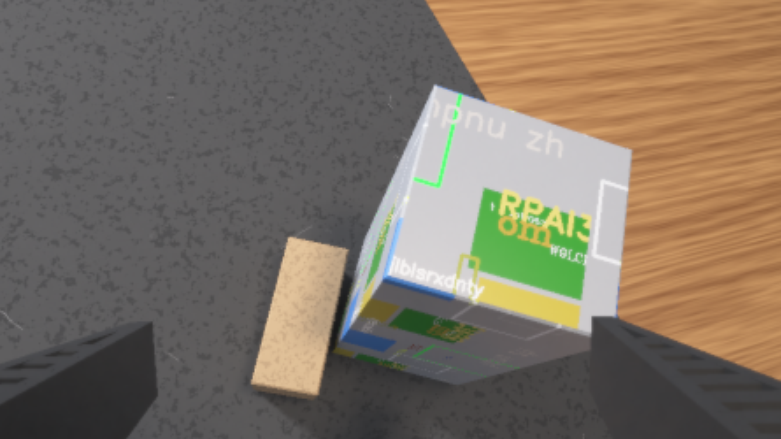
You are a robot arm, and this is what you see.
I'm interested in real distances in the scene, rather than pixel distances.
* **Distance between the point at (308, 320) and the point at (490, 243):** 11.9 cm
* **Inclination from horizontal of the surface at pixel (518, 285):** 0°
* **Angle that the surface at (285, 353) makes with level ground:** 0°
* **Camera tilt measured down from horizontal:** 69°
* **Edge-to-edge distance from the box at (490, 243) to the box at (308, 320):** 0.4 cm
